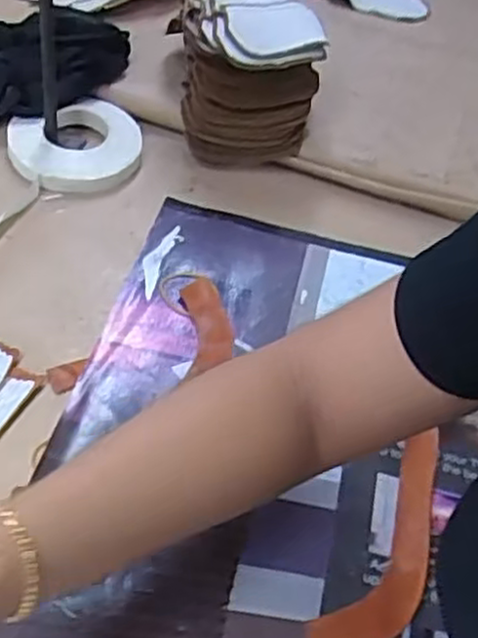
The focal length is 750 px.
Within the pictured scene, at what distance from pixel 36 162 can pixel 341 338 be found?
360 millimetres

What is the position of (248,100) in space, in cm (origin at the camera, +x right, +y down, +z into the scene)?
(0.8, -18.1, 62.0)

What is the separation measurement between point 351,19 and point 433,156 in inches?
8.83

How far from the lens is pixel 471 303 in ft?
1.079

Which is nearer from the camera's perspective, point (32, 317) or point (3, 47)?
point (32, 317)

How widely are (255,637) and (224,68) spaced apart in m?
0.417

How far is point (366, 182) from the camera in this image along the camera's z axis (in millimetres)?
668

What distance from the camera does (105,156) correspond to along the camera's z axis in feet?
2.125

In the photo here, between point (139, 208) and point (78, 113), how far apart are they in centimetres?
12.1

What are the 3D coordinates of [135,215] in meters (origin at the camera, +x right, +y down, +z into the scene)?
(-0.087, -0.087, 0.620)

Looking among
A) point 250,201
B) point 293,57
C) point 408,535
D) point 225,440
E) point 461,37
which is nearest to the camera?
point 225,440

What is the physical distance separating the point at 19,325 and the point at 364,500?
0.266 metres

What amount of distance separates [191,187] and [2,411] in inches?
10.81

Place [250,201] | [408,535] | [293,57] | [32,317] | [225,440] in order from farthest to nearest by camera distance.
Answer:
[250,201] → [293,57] → [32,317] → [408,535] → [225,440]

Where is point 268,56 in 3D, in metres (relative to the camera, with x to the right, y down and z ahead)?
(0.023, -0.208, 0.590)

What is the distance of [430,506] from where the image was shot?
1.601 ft

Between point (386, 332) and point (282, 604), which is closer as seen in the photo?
point (386, 332)

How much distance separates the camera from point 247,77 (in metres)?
0.599

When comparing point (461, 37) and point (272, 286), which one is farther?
point (461, 37)

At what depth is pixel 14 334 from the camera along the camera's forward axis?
52.6cm

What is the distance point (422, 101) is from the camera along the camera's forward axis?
73.5 centimetres

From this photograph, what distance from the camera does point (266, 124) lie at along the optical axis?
0.641 m

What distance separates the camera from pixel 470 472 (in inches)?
19.98
